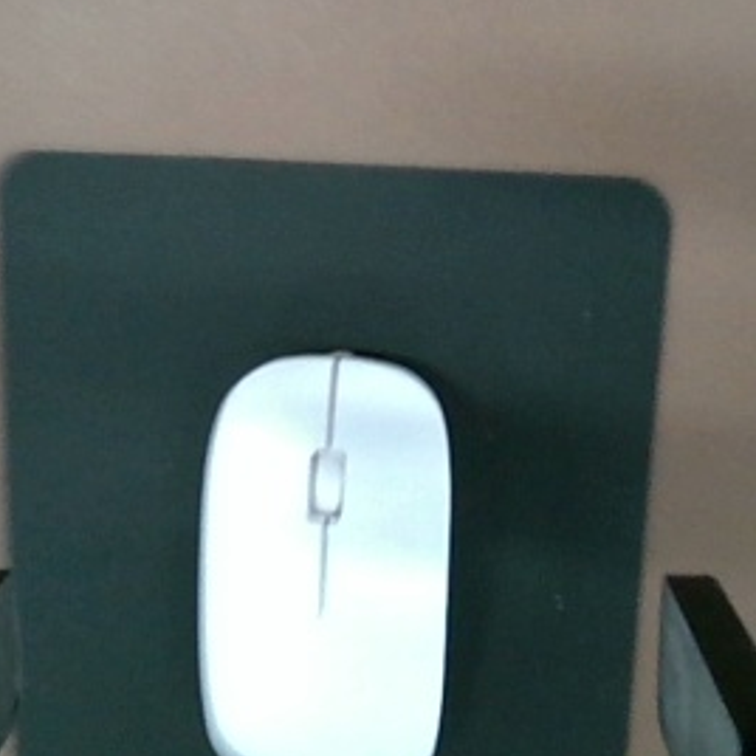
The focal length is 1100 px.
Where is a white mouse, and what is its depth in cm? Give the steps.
Position in the image: (325, 475)
Endpoints: (201, 574), (447, 574)
Size in the image = 447 - 201 = 246 px
Physical size ≈ 5.8 cm
Distance from the camera = focal length × physical size / size in the image = 1100 × 5.8 / 246 = 25.9 cm
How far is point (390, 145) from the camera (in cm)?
25.8
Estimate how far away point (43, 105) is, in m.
0.263
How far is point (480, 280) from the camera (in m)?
0.262
